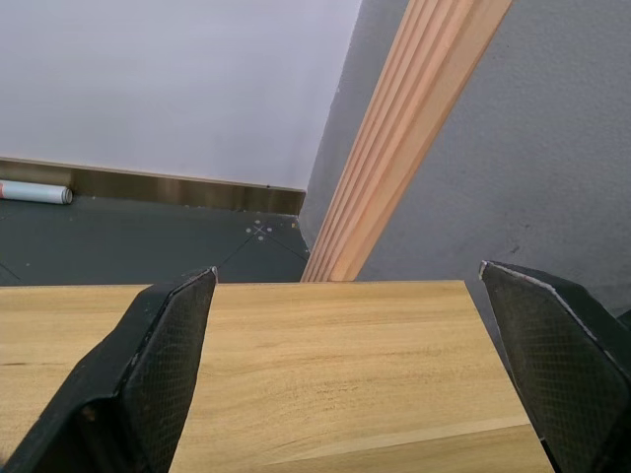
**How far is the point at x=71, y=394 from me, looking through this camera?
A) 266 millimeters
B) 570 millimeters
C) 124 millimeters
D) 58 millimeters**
D

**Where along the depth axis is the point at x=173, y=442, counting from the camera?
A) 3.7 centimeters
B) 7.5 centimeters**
B

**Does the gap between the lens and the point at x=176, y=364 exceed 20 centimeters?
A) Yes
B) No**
B

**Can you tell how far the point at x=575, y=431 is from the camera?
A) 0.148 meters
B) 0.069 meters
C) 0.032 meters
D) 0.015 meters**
B

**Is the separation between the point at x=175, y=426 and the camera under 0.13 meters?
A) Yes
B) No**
A

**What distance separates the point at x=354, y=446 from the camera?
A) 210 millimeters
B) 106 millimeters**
A

